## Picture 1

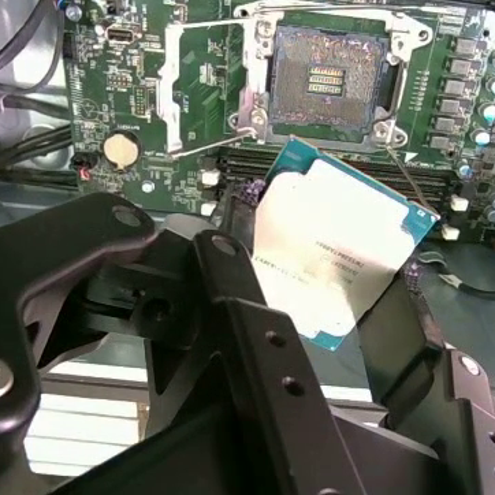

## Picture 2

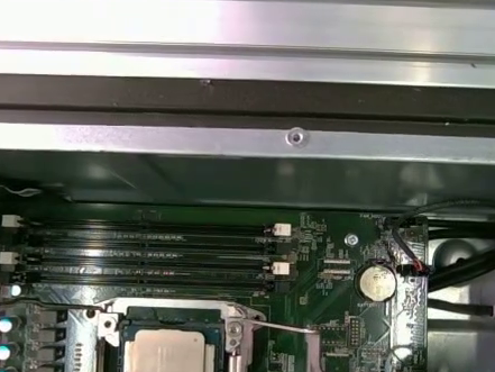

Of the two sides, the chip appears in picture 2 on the left.
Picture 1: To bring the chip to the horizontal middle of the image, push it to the left.
